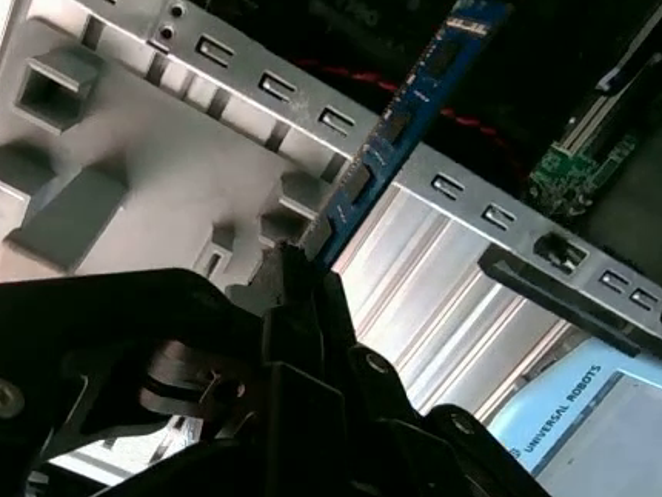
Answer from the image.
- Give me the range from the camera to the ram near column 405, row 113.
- ~15.0 cm
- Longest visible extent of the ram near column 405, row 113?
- ~7.2 cm
